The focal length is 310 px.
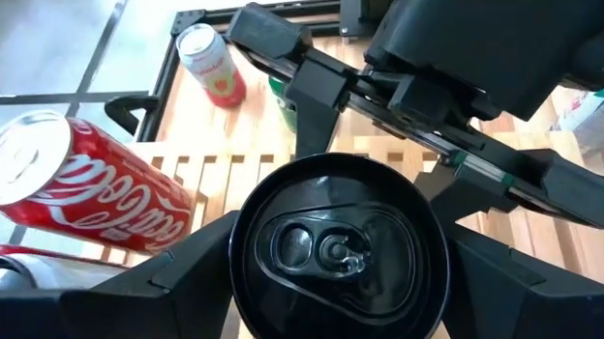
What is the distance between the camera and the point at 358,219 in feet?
0.28

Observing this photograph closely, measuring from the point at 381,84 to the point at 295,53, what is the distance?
4.0 cm

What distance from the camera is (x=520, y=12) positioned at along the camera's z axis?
7.6 centimetres

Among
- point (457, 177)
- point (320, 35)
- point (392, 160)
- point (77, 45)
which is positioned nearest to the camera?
point (457, 177)

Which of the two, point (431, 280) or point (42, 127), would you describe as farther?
point (42, 127)

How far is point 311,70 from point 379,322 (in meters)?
0.10

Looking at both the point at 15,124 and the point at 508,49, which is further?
the point at 15,124

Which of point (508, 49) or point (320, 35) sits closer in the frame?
point (508, 49)

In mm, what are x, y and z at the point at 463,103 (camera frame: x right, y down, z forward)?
(66, -27, 127)

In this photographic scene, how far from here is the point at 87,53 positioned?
2042 millimetres

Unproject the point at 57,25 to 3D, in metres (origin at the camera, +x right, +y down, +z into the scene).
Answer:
(-1.756, -1.036, 2.235)

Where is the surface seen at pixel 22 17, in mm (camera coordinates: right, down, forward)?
(-2112, -1150, 2361)

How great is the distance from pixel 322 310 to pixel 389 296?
18 mm

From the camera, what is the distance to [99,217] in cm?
17.7

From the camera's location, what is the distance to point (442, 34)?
8.1cm

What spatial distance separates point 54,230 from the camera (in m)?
0.17

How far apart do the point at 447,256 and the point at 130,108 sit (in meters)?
0.56

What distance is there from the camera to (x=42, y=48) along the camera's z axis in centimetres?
215.3

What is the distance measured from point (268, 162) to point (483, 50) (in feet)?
0.69

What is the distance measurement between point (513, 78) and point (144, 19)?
2484 mm

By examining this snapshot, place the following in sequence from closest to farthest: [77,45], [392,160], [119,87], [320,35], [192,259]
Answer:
[192,259] < [392,160] < [320,35] < [119,87] < [77,45]

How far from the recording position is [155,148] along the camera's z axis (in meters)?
0.30

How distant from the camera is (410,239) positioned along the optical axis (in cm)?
8.4
